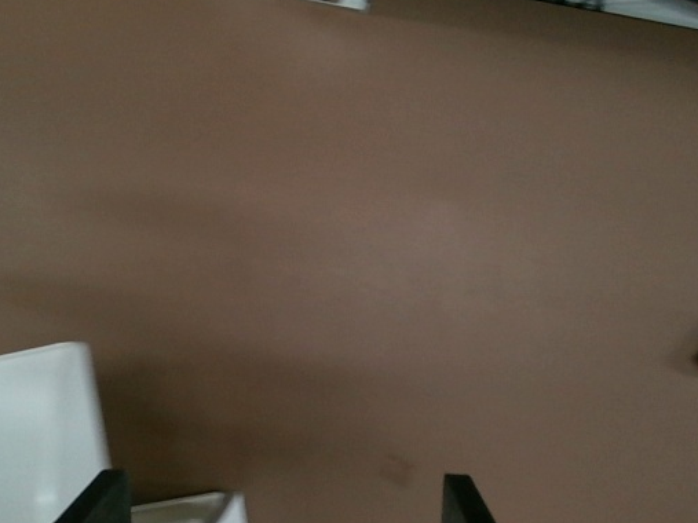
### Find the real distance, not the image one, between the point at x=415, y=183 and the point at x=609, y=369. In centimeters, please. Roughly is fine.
25

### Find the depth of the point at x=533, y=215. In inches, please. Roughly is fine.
20

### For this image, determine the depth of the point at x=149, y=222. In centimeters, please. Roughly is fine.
50

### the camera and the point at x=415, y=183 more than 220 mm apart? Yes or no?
yes

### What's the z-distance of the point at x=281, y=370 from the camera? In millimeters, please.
489

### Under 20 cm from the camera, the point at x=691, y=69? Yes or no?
no

